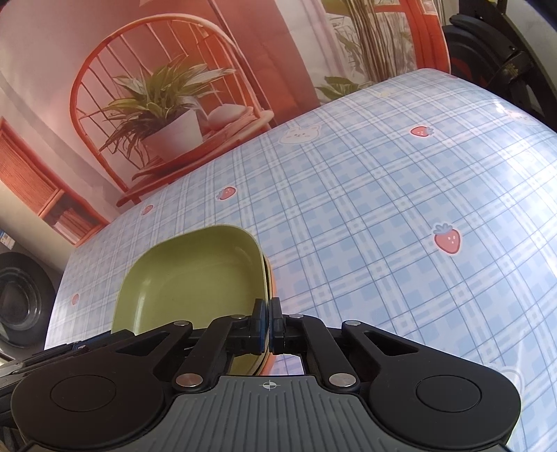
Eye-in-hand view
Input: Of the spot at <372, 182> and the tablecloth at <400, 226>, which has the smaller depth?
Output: The tablecloth at <400, 226>.
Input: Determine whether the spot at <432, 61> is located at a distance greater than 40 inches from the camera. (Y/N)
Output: N.
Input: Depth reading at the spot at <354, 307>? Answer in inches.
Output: 7.5 inches.
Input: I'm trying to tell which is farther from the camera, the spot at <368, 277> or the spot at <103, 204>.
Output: The spot at <103, 204>.
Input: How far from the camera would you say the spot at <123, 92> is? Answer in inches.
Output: 16.5 inches.
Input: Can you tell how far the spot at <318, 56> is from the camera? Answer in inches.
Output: 17.8 inches.
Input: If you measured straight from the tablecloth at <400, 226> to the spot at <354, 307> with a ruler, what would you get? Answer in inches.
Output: 3.3 inches.
